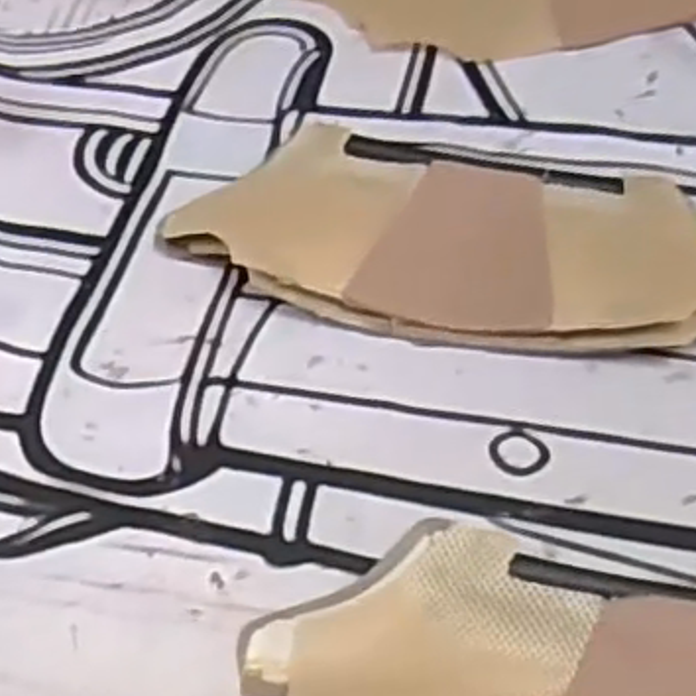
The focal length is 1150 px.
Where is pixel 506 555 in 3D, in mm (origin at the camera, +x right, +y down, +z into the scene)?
(73, 96, 534)

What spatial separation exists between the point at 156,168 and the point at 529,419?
30.4cm

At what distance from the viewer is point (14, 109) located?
0.783m

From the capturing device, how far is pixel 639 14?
813mm

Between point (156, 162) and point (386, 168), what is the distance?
160 mm

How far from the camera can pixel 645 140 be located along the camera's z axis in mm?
753

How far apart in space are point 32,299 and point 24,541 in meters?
0.170

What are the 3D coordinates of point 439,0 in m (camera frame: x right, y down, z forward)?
(0.062, -0.242, 0.837)

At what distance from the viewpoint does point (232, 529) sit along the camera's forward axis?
1.872 ft

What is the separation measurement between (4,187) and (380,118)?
0.249 meters

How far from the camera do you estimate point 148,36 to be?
848 millimetres

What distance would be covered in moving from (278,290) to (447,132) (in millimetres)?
188

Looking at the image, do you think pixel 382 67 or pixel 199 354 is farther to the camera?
pixel 382 67

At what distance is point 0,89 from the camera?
0.797 metres

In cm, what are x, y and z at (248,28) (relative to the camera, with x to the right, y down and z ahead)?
(-7.3, -23.0, 85.0)

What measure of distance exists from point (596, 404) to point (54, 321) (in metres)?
0.309

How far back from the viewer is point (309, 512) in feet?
1.900

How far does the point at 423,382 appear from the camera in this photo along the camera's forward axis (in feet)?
2.093

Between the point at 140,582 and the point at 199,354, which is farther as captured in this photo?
the point at 199,354

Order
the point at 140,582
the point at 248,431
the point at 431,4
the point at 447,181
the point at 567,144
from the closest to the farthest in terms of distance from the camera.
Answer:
the point at 140,582 < the point at 248,431 < the point at 447,181 < the point at 567,144 < the point at 431,4

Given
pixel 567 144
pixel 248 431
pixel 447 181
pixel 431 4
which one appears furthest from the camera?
pixel 431 4

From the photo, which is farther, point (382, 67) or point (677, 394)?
point (382, 67)

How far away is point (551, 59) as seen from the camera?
0.803 metres
